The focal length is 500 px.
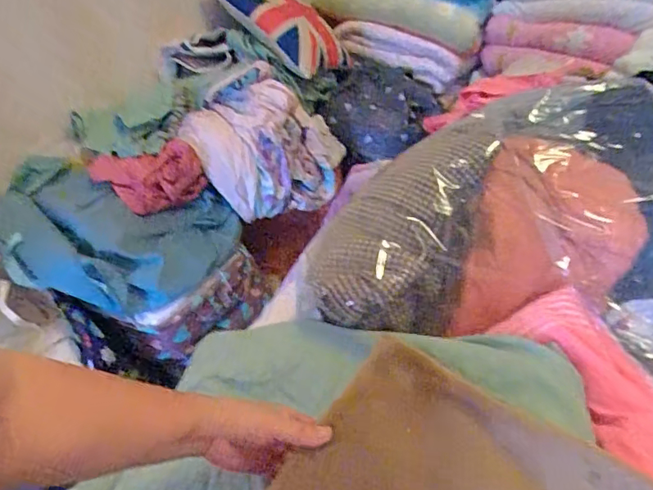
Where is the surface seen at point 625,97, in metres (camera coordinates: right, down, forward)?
(0.383, -0.188, 0.638)

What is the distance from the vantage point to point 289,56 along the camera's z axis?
1527 millimetres

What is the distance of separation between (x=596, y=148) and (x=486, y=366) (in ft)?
1.081

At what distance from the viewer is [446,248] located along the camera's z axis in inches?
22.61

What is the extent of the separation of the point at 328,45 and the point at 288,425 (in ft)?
4.971

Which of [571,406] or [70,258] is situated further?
[70,258]

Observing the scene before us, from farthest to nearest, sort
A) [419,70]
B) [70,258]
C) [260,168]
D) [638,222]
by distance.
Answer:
[419,70] > [260,168] > [70,258] > [638,222]

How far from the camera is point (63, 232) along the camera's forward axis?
3.537 ft

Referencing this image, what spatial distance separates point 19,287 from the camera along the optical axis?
1063 millimetres

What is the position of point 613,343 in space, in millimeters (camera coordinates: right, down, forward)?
(299, 103, 519)

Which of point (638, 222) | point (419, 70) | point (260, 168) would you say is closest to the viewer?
point (638, 222)

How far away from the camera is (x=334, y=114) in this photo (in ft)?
5.229

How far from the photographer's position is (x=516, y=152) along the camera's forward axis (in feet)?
1.979

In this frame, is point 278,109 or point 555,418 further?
point 278,109

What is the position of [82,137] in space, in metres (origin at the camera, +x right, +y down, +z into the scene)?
(-0.623, -0.275, 1.280)

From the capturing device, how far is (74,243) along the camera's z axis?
106.2 centimetres

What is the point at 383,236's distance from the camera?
23.31 inches

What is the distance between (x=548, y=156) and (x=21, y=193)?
1144mm

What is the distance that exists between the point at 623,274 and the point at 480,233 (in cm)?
17.2

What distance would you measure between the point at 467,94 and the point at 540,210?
1.502 feet

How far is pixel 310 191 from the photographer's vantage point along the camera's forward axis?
1436 millimetres

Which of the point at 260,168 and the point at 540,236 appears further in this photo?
the point at 260,168

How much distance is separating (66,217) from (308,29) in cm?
83.9
